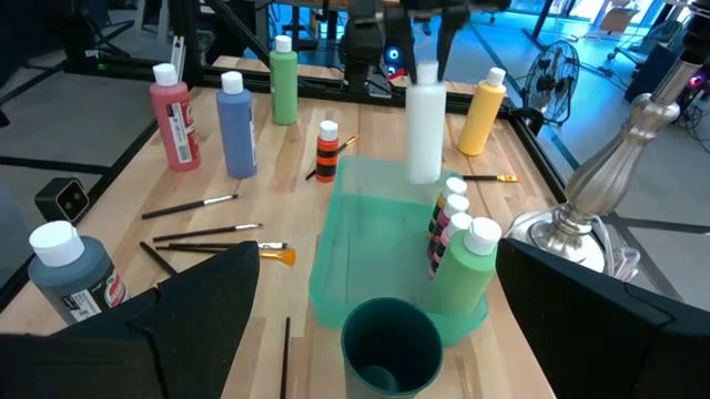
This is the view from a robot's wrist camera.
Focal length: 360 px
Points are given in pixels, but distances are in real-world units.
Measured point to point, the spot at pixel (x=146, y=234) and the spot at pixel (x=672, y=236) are 98 inches apart.
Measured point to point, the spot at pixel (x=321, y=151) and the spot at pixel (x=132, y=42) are 118 inches apart.
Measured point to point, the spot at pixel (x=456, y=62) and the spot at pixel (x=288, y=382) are 140 inches apart.
